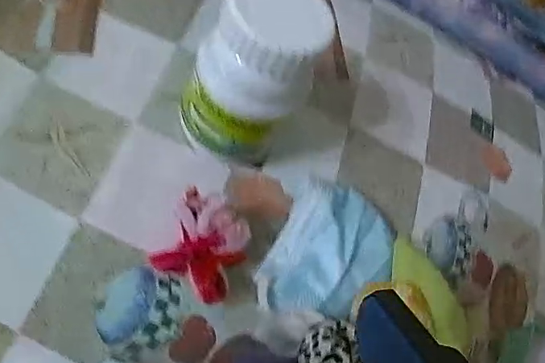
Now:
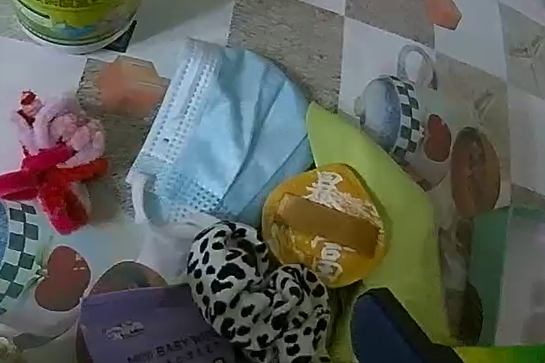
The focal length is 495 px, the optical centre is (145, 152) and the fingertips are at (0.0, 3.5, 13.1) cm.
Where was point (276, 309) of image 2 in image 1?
out of view
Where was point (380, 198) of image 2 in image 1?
[434, 311]
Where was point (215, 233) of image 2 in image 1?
[325, 327]
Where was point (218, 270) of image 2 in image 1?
[323, 355]
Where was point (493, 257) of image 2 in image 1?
out of view
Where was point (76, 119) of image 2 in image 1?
[231, 217]
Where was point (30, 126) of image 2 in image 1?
[195, 216]
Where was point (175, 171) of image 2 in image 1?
[291, 275]
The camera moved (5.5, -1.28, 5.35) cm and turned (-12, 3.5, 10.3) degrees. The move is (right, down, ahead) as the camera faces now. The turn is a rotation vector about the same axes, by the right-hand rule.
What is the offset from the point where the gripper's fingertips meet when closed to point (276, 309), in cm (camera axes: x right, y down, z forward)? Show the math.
Same point in image 1: out of view, so can't triangulate
Depth: about 16.0 cm
Right of the camera: about 4.5 cm
Down from the camera: about 5.4 cm
From the fingertips = (right, down, depth) - fingertips = (4.5, 5.4, 16.0) - (0.0, 3.5, 13.1) = (4.5, 1.9, 2.9) cm
Would the fingertips close on that exact spot? no
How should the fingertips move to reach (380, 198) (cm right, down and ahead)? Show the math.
Same point in image 1: (434, 311)
Lens distortion: too large to triangulate
Depth: about 20.2 cm
Right of the camera: about 10.5 cm
Down from the camera: about 2.0 cm
From the fingertips = (right, down, depth) - fingertips = (10.5, 2.0, 20.2) - (0.0, 3.5, 13.1) = (10.5, -1.5, 7.1) cm
Would the fingertips close on that exact spot? no
